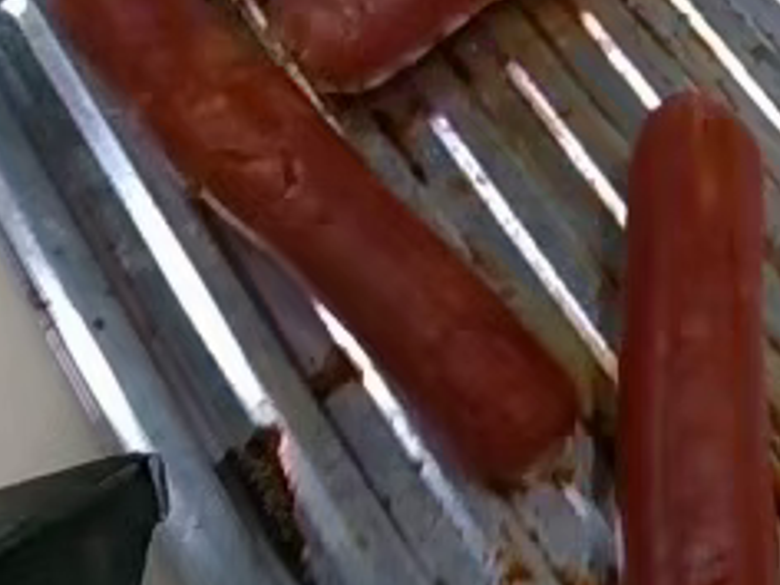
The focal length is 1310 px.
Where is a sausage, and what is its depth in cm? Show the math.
Position in the image: (699, 550)
Endpoints: (622, 537), (777, 529)
Apparent size = sqrt((777 - 622)^2 + (537 - 529)^2) = 155 px
Real size: about 1.6 cm
Distance from the camera = focal length * real size / apparent size = 1310 * 1.6 / 155 = 13.5 cm
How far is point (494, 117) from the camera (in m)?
0.17
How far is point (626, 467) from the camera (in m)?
0.14
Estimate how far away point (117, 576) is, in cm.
9.1
